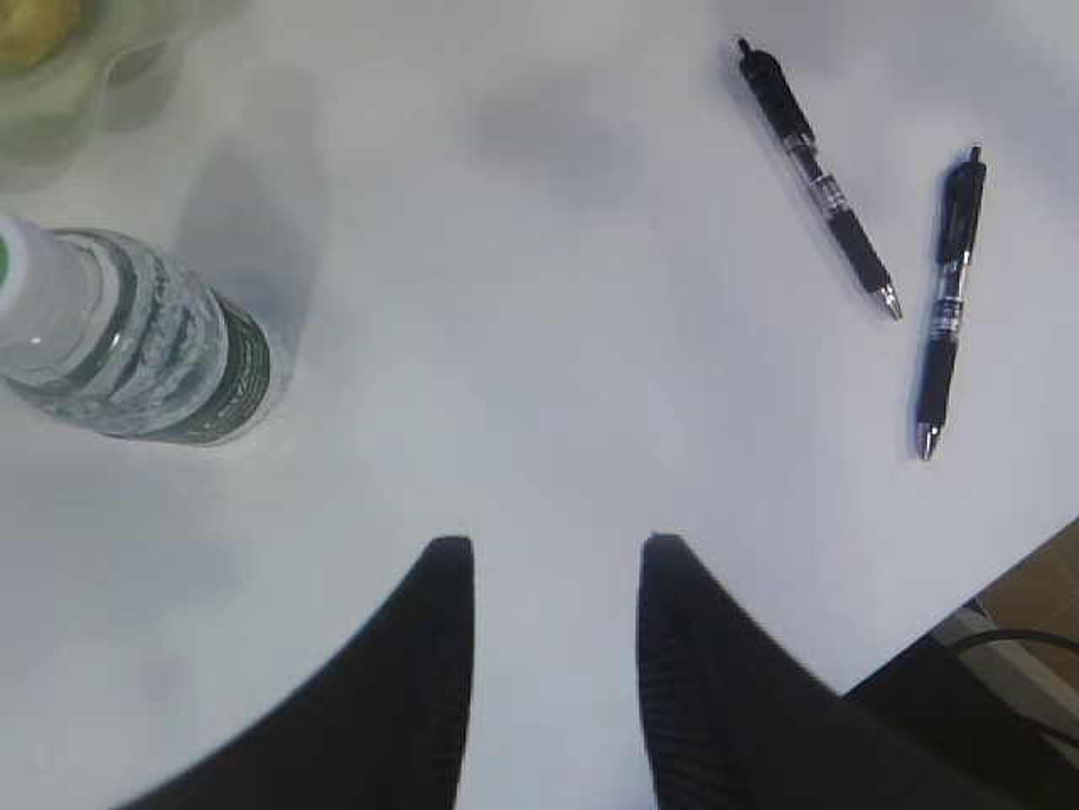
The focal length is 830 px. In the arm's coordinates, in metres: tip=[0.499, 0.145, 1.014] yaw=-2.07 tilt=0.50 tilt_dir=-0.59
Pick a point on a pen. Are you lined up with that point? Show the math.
Pen: at (762, 71)
Where the gripper would land: (519, 521)
Offset right in the picture ≈ 0.109 m
Offset up in the picture ≈ 0.207 m
Picture right, in the arm's axes = (cos(yaw), sin(yaw)) = (cos(-2.07), sin(-2.07)) = (-0.479, -0.878)
Picture up, in the arm's axes = (-sin(yaw), cos(yaw)) = (0.878, -0.479)
Move = offset right · picture right + offset up · picture up = 0.109 · (-0.479, -0.878) + 0.207 · (0.878, -0.479) = (0.130, -0.195) m
Goal = tip + move = (0.499, 0.145) + (0.130, -0.195) = (0.629, -0.050) m
Length of the move = √(0.130² + (-0.195)²) = 0.234 m
Lined up (within 0.02 m)? 0.234 ≥ 0.02, so no
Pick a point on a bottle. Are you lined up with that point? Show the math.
Bottle: at (122, 345)
Where the gripper would land: (519, 521)
Offset right in the picture ≈ -0.115 m
Offset up in the picture ≈ 0.054 m
Picture right, in the arm's axes = (cos(yaw), sin(yaw)) = (cos(-2.07), sin(-2.07)) = (-0.479, -0.878)
Picture up, in the arm's axes = (-sin(yaw), cos(yaw)) = (0.878, -0.479)
Move = offset right · picture right + offset up · picture up = -0.115 · (-0.479, -0.878) + 0.054 · (0.878, -0.479) = (0.102, 0.075) m
Goal = tip + move = (0.499, 0.145) + (0.102, 0.075) = (0.601, 0.220) m
Length of the move = √(0.102² + 0.075²) = 0.127 m
Lined up (within 0.02 m)? 0.127 ≥ 0.02, so no
